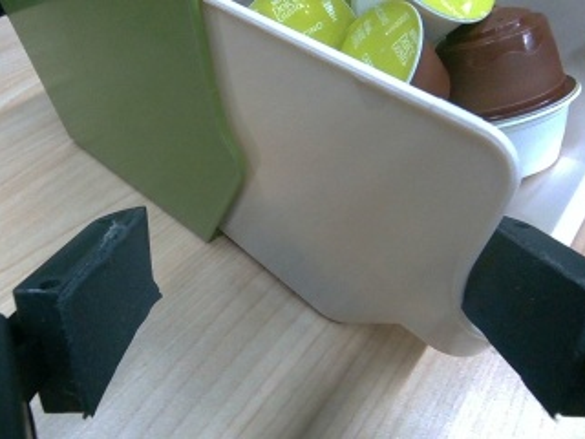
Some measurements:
[request] Report the depth value at the tray wall seen at column 355, row 192.
[reply] approximately 91 mm
[request] distance from camera to the spot at column 362, row 138?
[reply] approximately 80 mm
[request] Which one is less deep in the scene, the brown capsule seen at column 509, row 53 or the spot at column 436, row 266?
[reply] the spot at column 436, row 266
